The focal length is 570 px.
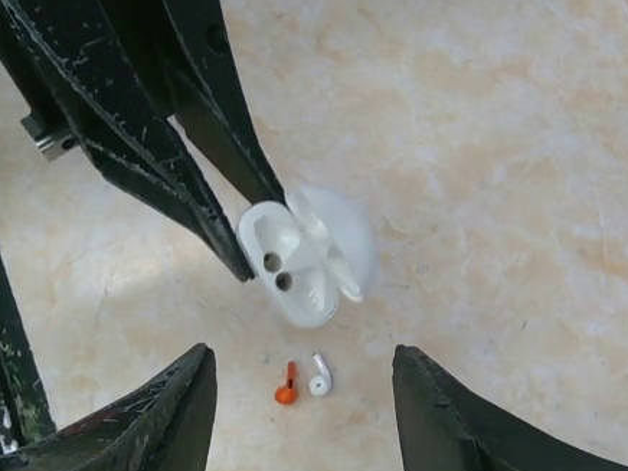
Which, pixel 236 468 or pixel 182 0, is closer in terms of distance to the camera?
pixel 182 0

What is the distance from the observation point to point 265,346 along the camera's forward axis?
438mm

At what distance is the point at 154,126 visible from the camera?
184 mm

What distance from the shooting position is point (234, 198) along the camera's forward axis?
50.7cm

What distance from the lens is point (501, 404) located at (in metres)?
0.416

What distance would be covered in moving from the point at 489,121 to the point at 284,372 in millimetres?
288

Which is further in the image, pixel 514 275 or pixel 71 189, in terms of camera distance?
pixel 71 189

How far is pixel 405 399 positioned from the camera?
12.7cm

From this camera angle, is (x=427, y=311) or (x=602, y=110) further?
(x=602, y=110)

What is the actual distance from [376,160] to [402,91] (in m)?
0.077

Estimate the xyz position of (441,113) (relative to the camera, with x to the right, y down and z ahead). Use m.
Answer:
(0.116, -0.110, 0.519)

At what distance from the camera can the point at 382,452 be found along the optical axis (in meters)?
0.404

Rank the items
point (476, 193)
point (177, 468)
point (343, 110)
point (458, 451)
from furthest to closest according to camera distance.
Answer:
point (343, 110) > point (476, 193) > point (177, 468) > point (458, 451)

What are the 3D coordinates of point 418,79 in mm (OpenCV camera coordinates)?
(97, -144, 534)

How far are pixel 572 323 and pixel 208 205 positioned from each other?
1.149 feet

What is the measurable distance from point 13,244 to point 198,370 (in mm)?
426

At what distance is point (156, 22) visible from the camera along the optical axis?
0.192m

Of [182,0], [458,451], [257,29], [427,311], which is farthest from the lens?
[257,29]

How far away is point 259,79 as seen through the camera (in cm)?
53.8

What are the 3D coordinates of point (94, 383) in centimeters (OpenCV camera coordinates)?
(-17.0, 11.5, 43.1)

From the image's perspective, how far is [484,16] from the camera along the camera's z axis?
563mm

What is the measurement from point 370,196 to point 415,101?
10.6 cm

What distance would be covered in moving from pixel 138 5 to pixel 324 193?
0.084 meters
